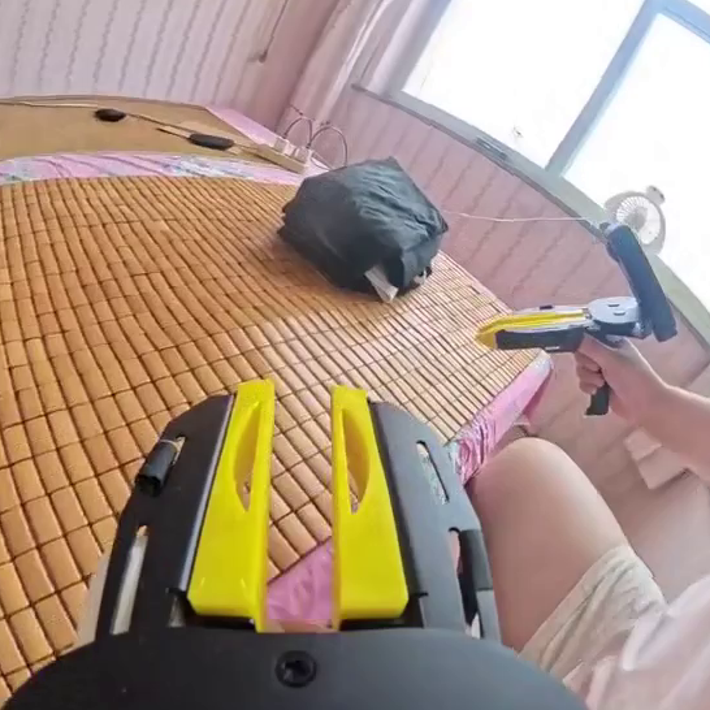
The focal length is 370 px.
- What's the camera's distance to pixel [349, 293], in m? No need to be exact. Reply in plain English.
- From the viewpoint of this photo, pixel [349, 293] is 0.65 m away.
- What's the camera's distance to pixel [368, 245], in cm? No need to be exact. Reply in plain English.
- Looking through the camera, pixel [368, 245] is about 63 cm away.
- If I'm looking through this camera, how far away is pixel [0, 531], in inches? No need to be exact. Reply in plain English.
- The estimated depth of pixel [0, 531] from the camera is 7 in.
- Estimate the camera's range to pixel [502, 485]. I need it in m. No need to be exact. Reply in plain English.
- In this image, the depth of pixel [502, 485] is roughly 0.47 m.
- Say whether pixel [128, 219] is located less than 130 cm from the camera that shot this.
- yep
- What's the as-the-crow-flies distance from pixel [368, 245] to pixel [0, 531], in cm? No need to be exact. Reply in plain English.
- The estimated distance from pixel [0, 531] to pixel [368, 245] is 63 cm.
